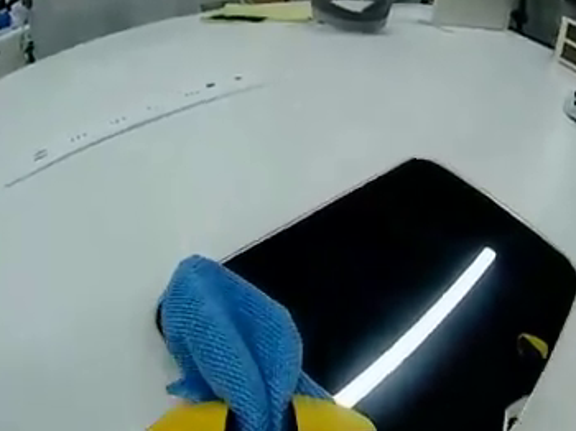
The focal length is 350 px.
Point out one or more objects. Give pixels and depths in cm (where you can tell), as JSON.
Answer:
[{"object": "blue cleaning cloth", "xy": [236, 347], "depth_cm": 11.0}, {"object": "long ruler-like strip", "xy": [142, 117], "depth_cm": 31.3}, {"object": "mirror", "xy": [430, 290]}, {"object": "white table", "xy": [2, 323], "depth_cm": 14.1}]

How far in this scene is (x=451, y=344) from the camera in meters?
0.142

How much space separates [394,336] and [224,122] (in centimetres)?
23.0

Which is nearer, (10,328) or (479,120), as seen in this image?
(10,328)

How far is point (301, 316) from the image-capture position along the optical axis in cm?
15.3

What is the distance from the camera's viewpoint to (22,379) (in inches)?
4.72

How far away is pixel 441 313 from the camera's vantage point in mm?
156

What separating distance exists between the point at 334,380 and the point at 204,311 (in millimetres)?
60

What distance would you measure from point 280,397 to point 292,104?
0.936 ft

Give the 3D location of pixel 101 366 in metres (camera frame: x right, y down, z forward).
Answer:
(-0.085, 0.069, 0.133)

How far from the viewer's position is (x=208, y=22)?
699mm

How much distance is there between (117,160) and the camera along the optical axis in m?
0.257

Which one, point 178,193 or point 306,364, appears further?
point 178,193

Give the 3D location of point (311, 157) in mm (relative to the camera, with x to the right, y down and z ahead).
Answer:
(18, -44, 259)

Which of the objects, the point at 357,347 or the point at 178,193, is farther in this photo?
the point at 178,193

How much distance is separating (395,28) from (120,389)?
32.86 inches

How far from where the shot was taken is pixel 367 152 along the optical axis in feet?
0.879

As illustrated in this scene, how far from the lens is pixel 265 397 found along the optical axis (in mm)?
97
